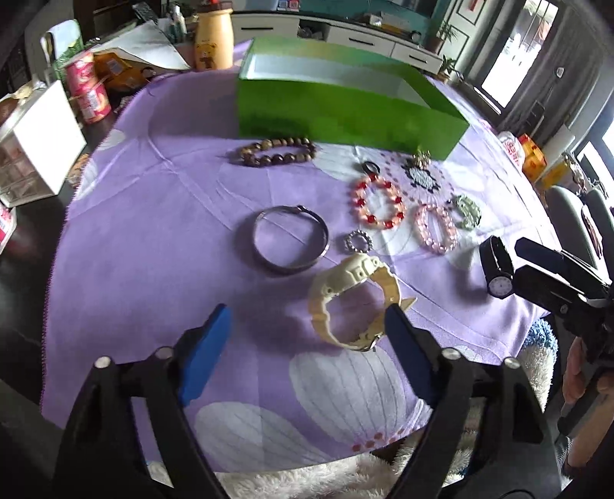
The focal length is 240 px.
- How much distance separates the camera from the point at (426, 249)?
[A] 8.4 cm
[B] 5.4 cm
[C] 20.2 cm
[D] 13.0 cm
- [C] 20.2 cm
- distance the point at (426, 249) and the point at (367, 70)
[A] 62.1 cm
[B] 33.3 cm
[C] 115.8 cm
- [B] 33.3 cm
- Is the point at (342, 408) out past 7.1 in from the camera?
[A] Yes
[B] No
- [B] No
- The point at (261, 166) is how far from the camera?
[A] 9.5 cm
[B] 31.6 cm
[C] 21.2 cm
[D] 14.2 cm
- [C] 21.2 cm
